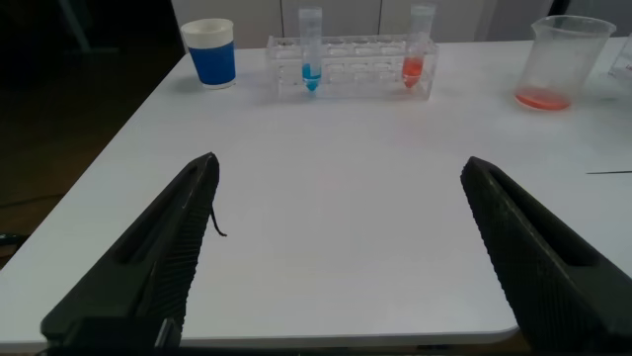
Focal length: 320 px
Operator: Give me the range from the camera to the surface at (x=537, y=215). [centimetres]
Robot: 8.3
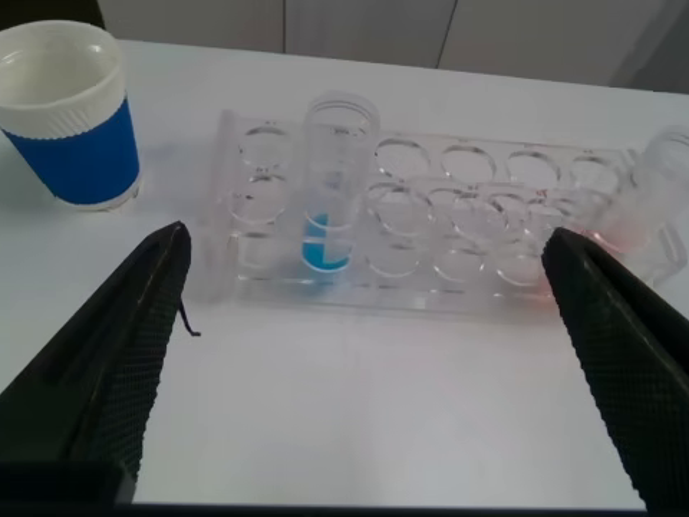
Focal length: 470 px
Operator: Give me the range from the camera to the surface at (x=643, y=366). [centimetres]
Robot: 8.3
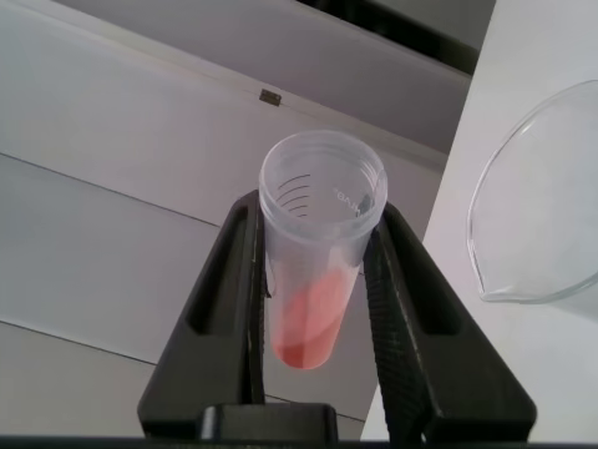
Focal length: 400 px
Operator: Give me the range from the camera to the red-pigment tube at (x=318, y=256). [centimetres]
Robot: 10.6
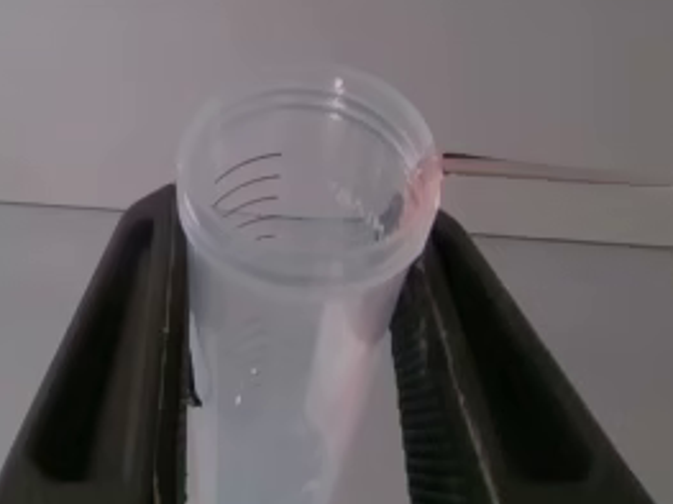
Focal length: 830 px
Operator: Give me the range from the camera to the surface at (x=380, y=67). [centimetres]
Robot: 87.4
